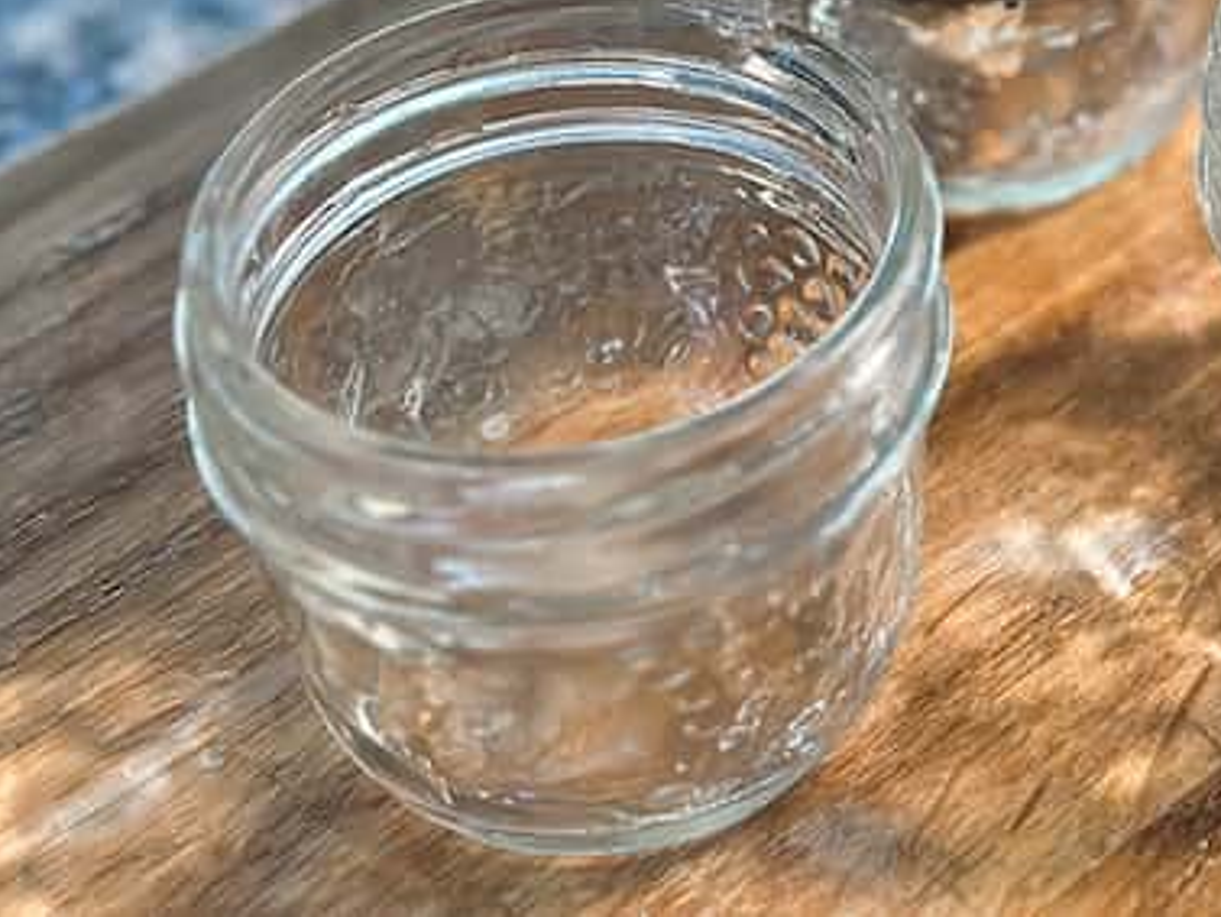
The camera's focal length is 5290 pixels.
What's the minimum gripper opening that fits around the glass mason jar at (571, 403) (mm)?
73 mm
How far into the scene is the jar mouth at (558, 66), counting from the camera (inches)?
21.4 in
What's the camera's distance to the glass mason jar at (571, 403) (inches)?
21.5 in
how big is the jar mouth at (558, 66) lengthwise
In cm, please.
7.4 cm
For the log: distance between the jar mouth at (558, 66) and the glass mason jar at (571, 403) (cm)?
3.5 cm
